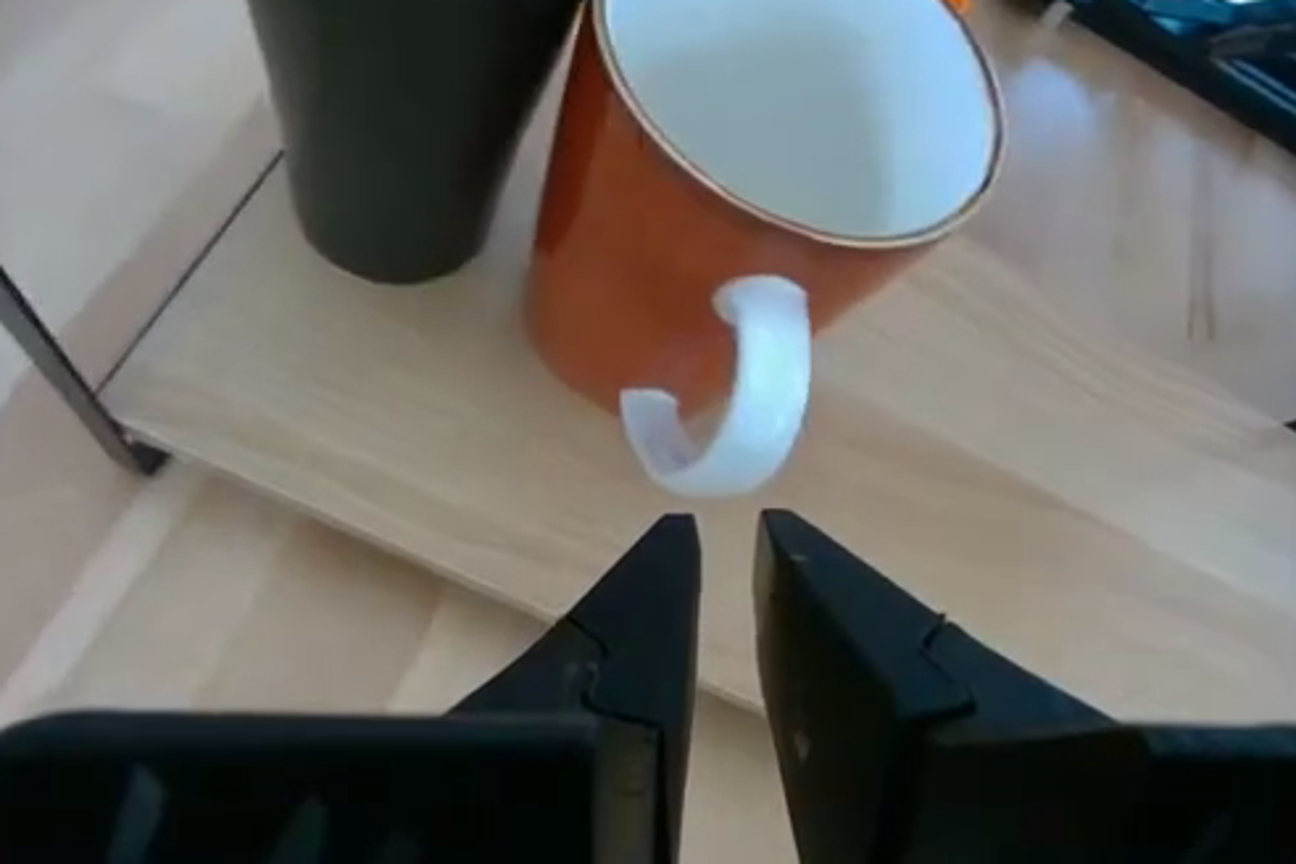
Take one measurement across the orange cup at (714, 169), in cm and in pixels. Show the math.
Physical size ≈ 7.5 cm
Edge pixels: (572, 62), (873, 289)
Apparent size = √((873 − 572)² + (289 − 62)²) = 377 px
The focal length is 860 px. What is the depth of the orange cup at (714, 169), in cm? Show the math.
Depth = focal length × physical size / apparent size = 860 × 7.5 / 377 = 17.1 cm
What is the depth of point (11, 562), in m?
0.235
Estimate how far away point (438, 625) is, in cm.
26.5
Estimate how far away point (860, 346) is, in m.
0.306
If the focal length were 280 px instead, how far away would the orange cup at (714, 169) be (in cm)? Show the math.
Depth = focal length × physical size / apparent size = 280 × 7.5 / 377 = 5.6 cm
